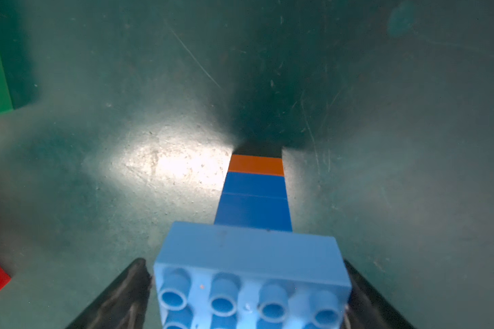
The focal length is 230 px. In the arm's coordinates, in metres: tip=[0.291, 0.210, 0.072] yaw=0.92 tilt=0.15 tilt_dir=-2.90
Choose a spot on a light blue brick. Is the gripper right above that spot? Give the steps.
Light blue brick: at (267, 263)
Spot straight below the gripper: (234, 272)
Gap right in the picture ≈ 0.013 m
Gap up in the picture ≈ 0.020 m
Picture right, in the arm's axes = (cos(yaw), sin(yaw)) = (cos(0.92), sin(0.92)) = (0.606, 0.796)
Picture up, in the arm's axes = (-sin(yaw), cos(yaw)) = (-0.796, 0.606)
Move = gap right × picture right + gap up × picture up = 0.013 × (0.606, 0.796) + 0.020 × (-0.796, 0.606) = (-0.008, 0.022) m
Goal = tip + move = (0.291, 0.210) + (-0.008, 0.022) = (0.283, 0.232) m
Distance to move = √((-0.008)² + 0.022²) = 0.023 m
Lined up (within 0.02 m)? 0.023 ≥ 0.02, so no
